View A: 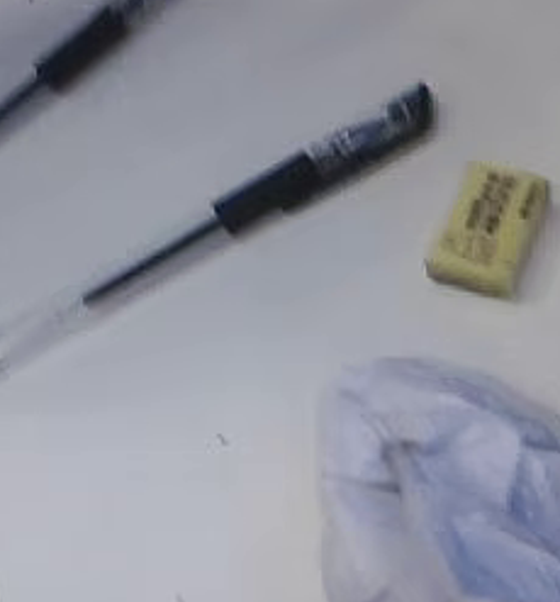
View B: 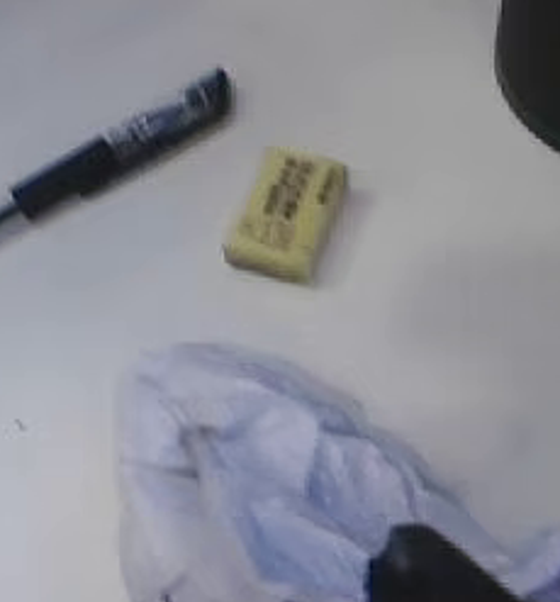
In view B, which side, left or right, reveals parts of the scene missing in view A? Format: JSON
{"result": "right"}
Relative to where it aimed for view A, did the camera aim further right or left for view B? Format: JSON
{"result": "right"}
